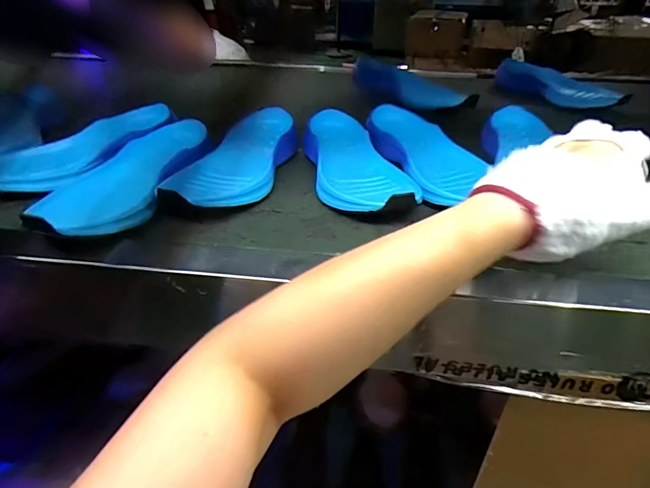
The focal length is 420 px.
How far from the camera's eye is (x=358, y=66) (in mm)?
775

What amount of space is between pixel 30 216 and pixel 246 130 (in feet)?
0.92

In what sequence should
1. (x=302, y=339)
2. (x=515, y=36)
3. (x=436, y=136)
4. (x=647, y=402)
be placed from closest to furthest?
(x=302, y=339) → (x=647, y=402) → (x=436, y=136) → (x=515, y=36)

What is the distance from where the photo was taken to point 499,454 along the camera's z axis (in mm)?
426

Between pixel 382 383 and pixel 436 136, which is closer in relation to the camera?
pixel 436 136

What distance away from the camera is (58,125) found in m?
0.67

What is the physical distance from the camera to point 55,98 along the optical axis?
699 millimetres

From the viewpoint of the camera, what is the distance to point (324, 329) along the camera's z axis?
0.24 metres

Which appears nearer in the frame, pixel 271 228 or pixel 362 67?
pixel 271 228

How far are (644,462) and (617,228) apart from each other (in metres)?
0.28

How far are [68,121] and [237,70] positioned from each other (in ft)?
2.52

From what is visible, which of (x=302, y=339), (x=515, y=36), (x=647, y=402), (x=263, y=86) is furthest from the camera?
(x=515, y=36)

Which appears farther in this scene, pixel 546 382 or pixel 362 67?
pixel 362 67

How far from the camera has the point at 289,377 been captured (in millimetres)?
239

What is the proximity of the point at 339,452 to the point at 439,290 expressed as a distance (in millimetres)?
533

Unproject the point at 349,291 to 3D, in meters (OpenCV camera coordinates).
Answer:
(0.014, 0.028, 0.248)

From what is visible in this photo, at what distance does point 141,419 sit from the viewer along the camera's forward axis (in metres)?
0.22

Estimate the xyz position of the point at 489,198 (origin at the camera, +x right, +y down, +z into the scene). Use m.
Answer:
(0.105, -0.029, 0.272)

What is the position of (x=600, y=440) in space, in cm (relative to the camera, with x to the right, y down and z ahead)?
(26.5, 18.9, 40.7)

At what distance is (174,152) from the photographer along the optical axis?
498 mm

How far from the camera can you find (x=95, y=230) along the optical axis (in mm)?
380

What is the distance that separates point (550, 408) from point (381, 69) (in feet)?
2.04

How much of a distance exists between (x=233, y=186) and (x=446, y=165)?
0.25m
